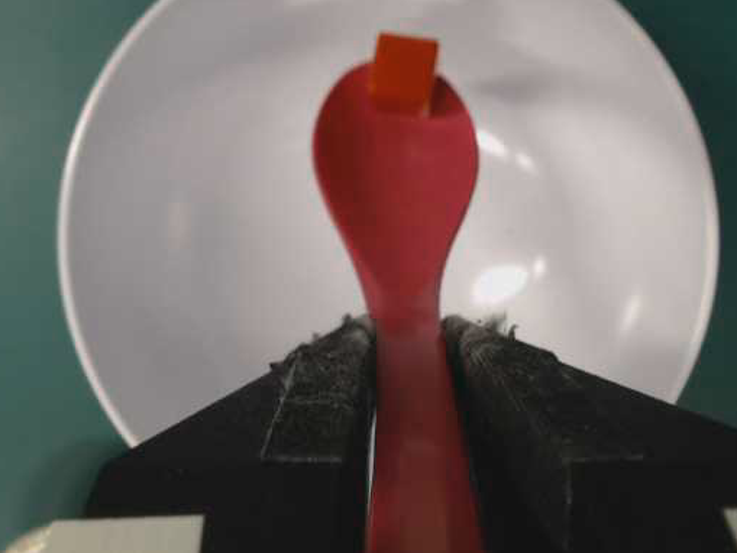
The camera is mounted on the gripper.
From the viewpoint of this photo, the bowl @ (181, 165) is 25.8 cm away.
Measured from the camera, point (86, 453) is 30.1 cm away.
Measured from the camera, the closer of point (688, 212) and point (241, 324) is point (688, 212).
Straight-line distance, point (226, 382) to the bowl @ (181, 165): 6.1 cm.
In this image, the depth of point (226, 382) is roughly 26.0 cm.
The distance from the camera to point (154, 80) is 23.7 cm.
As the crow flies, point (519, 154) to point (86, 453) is 16.6 cm.
